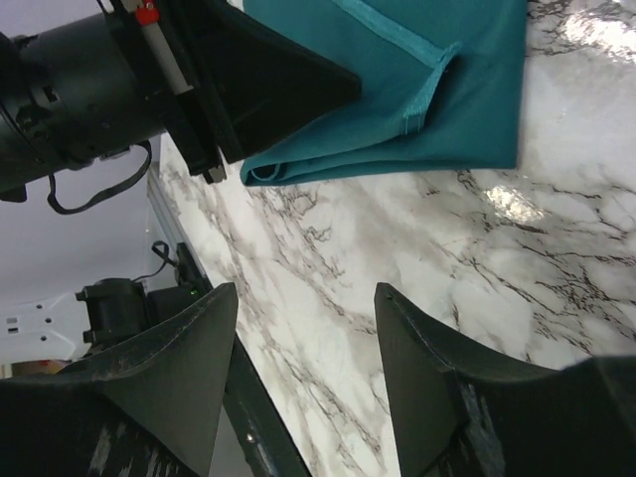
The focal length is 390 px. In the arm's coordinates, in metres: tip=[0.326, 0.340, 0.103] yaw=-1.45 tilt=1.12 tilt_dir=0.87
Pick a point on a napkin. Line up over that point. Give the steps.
Napkin: at (447, 98)
Where the gripper would land: (447, 262)
Error right in the image ~ 0.002 m
Error up in the image ~ 0.078 m
Image right, in the arm's axes = (cos(yaw), sin(yaw)) = (cos(-1.45), sin(-1.45)) = (0.121, -0.993)
Image up, in the arm's axes = (-sin(yaw), cos(yaw)) = (0.993, 0.121)
Move = error right * image right + error up * image up = 0.002 * (0.121, -0.993) + 0.078 * (0.993, 0.121) = (0.078, 0.007) m
Target = tip + move = (0.326, 0.340) + (0.078, 0.007) = (0.404, 0.347) m
Length of the move = sqrt(0.078**2 + 0.007**2) = 0.078 m
Lined up before moving (within 0.02 m)? 0.078 >= 0.02, so no
